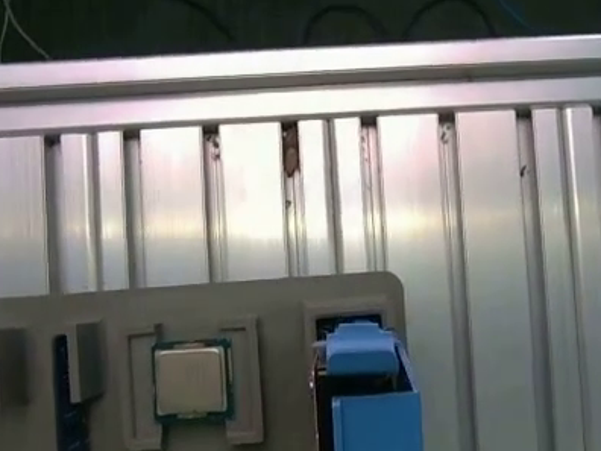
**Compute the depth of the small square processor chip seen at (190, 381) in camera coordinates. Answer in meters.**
0.278 meters

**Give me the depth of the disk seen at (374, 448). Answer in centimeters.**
13.5 centimeters

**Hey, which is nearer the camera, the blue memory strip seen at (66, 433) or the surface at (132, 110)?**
the blue memory strip seen at (66, 433)

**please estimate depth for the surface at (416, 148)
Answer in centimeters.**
30.7 centimeters

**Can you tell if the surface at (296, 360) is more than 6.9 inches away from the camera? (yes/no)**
yes

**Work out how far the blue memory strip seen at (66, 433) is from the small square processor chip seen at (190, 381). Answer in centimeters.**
5.9 centimeters

